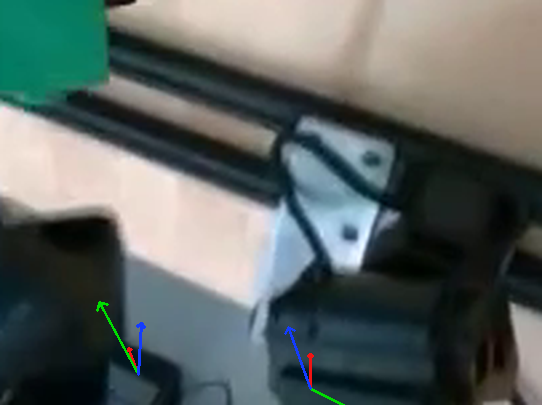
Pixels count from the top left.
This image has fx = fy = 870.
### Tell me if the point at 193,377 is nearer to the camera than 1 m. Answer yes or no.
no

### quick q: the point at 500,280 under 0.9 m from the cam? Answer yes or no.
yes

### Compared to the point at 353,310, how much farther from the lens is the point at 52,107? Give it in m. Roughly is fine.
0.17 m

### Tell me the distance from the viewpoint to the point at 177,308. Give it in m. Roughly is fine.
1.98 m

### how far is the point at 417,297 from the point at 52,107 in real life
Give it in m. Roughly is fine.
0.27 m

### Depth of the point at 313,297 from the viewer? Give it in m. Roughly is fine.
0.38 m

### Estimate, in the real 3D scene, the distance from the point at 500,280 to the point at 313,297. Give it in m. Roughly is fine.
0.09 m

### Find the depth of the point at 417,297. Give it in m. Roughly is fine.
0.37 m

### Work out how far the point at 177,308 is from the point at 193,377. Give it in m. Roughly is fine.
0.23 m

